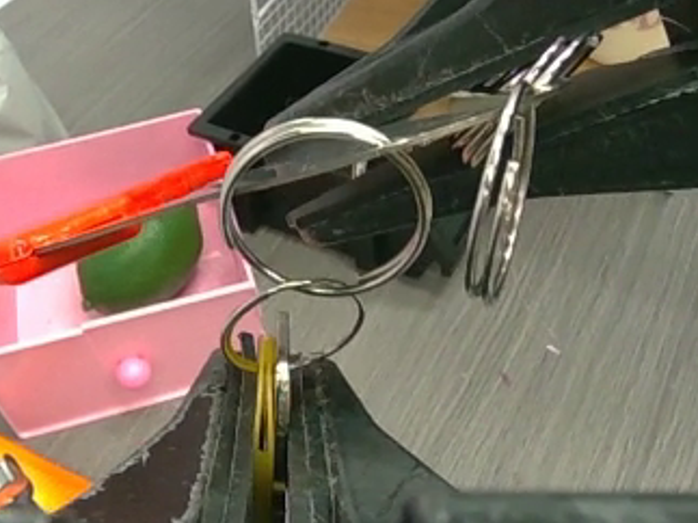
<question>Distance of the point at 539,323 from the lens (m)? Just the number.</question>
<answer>0.500</answer>
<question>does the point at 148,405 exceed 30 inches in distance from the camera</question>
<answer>No</answer>
